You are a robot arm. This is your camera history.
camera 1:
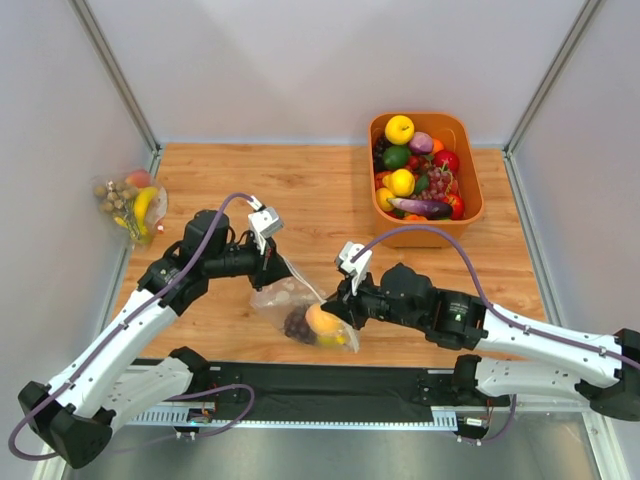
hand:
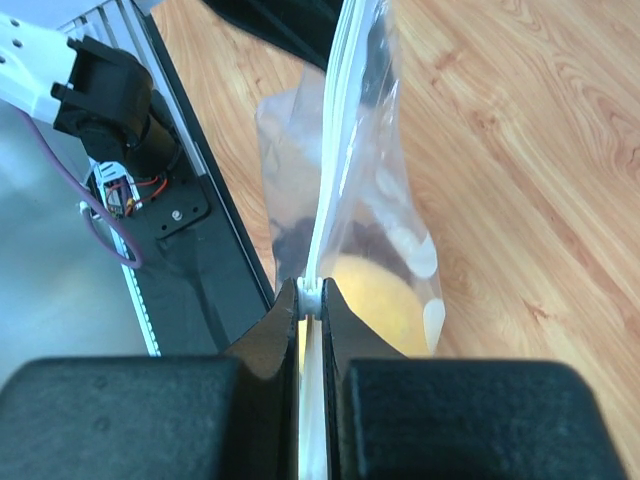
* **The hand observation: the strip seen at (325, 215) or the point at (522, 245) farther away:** point at (522, 245)
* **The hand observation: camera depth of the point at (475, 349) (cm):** 33.4
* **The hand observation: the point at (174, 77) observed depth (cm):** 50.5
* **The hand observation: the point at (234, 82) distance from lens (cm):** 48.0
